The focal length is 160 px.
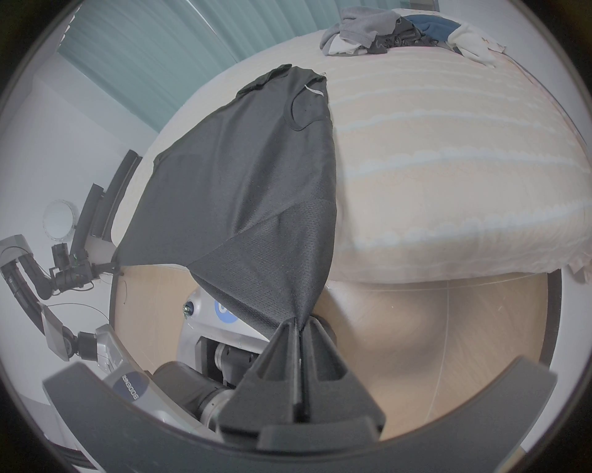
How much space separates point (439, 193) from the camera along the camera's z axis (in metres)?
0.109

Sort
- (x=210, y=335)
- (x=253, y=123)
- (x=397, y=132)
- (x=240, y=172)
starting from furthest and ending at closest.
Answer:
1. (x=210, y=335)
2. (x=253, y=123)
3. (x=240, y=172)
4. (x=397, y=132)

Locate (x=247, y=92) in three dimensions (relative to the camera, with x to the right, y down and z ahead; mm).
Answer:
(-116, -347, 294)

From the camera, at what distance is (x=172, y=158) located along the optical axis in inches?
13.34

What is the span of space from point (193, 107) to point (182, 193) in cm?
78.1

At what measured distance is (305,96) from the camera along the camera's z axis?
0.211 m

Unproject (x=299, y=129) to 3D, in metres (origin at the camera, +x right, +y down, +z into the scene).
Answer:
(0.006, -0.144, 0.191)

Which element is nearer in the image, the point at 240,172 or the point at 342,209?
the point at 342,209

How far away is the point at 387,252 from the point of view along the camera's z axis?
5.48 inches

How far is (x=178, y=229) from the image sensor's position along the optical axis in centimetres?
24.5

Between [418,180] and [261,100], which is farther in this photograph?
[261,100]

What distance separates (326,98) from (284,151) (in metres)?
0.124

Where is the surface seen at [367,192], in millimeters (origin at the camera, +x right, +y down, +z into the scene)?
(66, -41, 137)

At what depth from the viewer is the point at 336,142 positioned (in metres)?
0.168

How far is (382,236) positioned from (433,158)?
0.096m

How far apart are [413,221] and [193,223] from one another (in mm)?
287

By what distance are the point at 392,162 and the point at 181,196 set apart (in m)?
0.345

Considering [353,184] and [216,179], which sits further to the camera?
[216,179]

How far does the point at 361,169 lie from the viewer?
0.475 feet

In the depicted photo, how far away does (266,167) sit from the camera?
193mm

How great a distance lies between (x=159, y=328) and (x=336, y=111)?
4.953 feet

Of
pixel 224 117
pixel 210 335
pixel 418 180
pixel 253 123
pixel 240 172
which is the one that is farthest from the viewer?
pixel 210 335

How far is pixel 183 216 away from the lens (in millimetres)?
246
